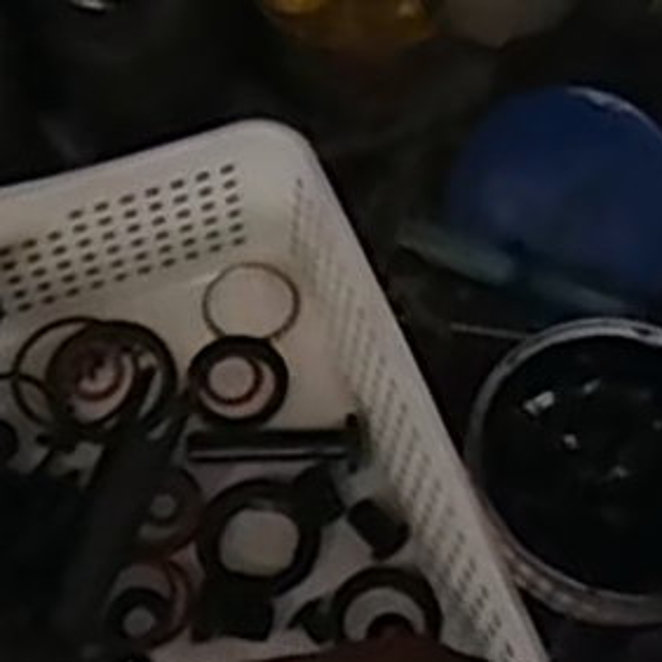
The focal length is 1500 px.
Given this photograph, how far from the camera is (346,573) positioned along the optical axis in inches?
21.63

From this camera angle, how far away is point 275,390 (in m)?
0.582

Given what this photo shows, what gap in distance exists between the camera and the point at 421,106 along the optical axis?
693mm

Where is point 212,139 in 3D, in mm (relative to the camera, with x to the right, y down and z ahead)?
(-43, -70, 544)

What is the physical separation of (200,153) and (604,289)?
0.579 ft

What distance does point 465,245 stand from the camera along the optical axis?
0.606 m

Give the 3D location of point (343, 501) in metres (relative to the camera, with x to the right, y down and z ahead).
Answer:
(0.005, 0.063, 0.559)

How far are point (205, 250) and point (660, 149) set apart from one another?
0.641 ft

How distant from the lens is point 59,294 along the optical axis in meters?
0.588

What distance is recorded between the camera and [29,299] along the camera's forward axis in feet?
1.920

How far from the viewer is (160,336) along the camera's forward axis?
608 millimetres

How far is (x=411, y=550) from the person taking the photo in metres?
0.554

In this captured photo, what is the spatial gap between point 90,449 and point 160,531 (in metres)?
0.040

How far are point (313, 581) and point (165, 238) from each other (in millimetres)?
144

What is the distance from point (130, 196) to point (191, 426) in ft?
0.295

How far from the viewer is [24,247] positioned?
55.8 centimetres

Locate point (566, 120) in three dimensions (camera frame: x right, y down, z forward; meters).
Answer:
(0.097, -0.087, 0.618)

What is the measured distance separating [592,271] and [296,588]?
0.583 ft
